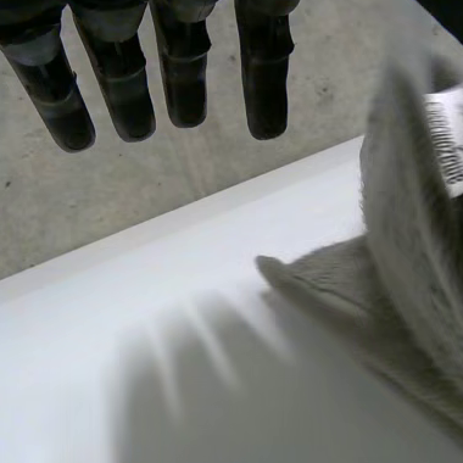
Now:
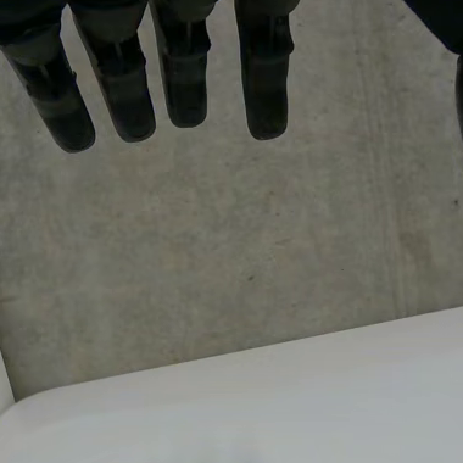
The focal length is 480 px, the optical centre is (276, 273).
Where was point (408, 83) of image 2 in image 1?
out of view
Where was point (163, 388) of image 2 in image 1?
out of view
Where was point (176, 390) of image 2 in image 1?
out of view
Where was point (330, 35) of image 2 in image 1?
out of view
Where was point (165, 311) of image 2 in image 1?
out of view
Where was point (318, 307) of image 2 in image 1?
[102, 203]
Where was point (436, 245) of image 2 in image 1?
[222, 110]
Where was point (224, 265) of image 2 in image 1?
out of view
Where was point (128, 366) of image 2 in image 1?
out of view
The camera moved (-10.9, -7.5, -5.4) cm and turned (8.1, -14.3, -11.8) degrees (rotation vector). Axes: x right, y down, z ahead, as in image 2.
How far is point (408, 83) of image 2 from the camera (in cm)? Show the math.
In image 1: out of view, so can't triangulate
Estimated depth ≈ 65.3 cm
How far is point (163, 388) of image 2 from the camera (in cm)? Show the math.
In image 1: out of view, so can't triangulate
Estimated depth ≈ 59.4 cm
